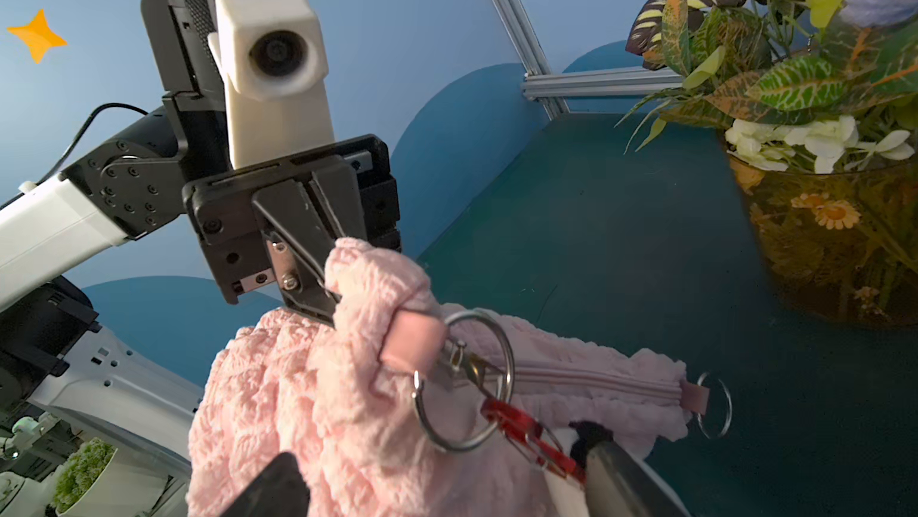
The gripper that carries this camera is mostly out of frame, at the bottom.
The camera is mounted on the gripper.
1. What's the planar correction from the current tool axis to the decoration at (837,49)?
22.1 cm right; 8.0 cm up.
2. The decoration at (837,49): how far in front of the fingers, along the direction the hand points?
18.8 cm.
